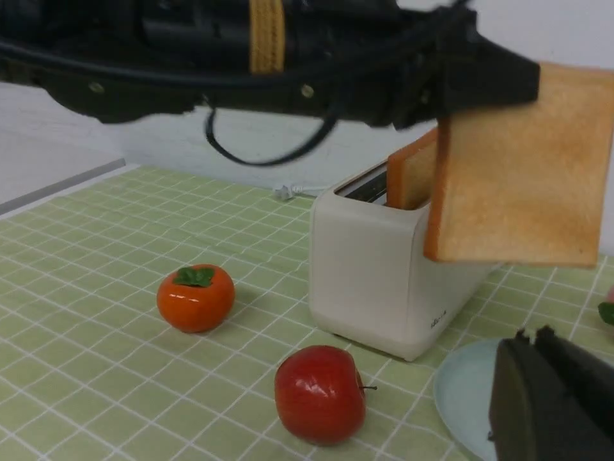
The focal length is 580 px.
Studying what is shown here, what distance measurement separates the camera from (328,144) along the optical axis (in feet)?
3.130

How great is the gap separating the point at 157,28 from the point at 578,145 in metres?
0.246

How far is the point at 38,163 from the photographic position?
1273mm

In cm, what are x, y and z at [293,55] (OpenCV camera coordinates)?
(-0.6, -8.3, 27.6)

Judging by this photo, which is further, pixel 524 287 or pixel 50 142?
pixel 50 142

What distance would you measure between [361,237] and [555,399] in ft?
1.487

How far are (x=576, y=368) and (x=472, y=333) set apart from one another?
1.865 ft

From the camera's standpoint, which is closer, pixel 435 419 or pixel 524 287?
pixel 435 419

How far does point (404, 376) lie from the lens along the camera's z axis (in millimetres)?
580

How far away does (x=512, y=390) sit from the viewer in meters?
0.093

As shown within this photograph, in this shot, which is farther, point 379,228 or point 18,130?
point 18,130

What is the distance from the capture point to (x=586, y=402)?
0.287ft

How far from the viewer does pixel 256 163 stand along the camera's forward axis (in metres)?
1.033

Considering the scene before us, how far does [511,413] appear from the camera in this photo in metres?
0.090

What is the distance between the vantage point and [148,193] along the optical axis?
1100mm

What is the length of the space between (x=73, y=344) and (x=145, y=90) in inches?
18.64

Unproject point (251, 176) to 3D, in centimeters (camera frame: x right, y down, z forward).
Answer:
(-10.4, -10.2, 108.9)

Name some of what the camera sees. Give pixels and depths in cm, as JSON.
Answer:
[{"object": "white bread machine", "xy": [369, 282], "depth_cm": 55.7}]
